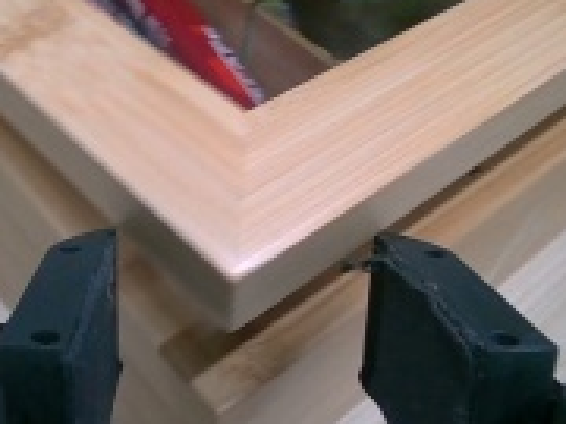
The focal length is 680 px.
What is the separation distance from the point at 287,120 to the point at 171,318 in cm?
3.6

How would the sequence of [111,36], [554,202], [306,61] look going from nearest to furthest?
1. [111,36]
2. [306,61]
3. [554,202]

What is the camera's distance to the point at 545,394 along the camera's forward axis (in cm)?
7.4

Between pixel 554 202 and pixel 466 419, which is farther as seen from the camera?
pixel 554 202

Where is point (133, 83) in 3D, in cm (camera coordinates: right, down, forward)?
(-2.3, -2.0, 10.4)

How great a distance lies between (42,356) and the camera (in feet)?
0.218

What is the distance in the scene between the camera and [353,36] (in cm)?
19.7

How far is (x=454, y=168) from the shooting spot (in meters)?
0.109

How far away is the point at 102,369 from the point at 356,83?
58 millimetres

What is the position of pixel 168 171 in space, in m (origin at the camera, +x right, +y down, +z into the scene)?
(-0.016, -0.006, 0.092)

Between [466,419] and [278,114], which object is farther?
[278,114]

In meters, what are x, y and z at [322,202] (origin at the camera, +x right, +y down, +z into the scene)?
(0.005, -0.001, 0.091)

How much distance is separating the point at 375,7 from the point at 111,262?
12.3 centimetres

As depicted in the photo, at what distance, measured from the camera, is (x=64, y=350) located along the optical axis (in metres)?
0.067

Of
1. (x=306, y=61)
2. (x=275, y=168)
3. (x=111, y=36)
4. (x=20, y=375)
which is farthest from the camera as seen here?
(x=306, y=61)

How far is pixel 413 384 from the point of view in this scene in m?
0.085

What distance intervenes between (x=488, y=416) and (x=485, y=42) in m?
0.074

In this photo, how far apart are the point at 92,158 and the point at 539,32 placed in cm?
8.6

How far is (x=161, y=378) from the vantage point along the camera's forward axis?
115 millimetres

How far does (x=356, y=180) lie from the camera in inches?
3.72

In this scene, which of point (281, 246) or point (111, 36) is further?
point (111, 36)

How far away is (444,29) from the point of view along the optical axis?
128mm
